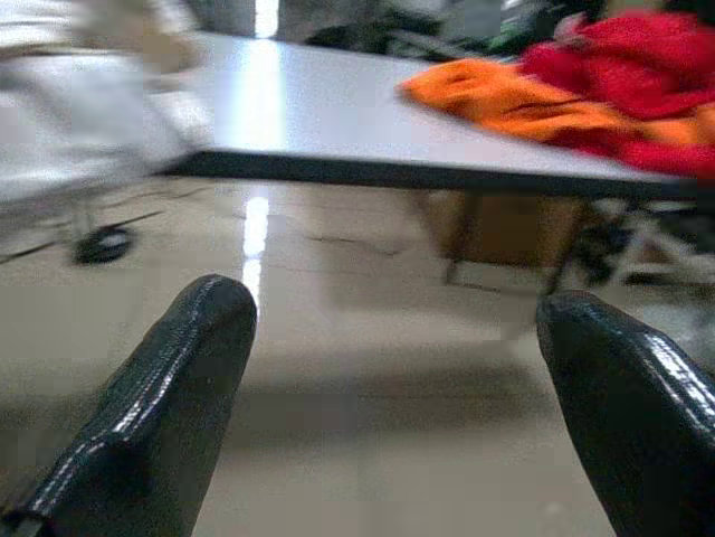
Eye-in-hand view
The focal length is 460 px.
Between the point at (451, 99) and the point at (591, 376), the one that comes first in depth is the point at (591, 376).
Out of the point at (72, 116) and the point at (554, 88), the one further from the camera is the point at (554, 88).
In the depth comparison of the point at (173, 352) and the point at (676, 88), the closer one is the point at (173, 352).
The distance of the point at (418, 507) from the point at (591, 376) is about 89.3 centimeters.
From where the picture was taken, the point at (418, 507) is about 85.3 centimeters away.
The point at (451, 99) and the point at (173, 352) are 55.1 centimeters apart.
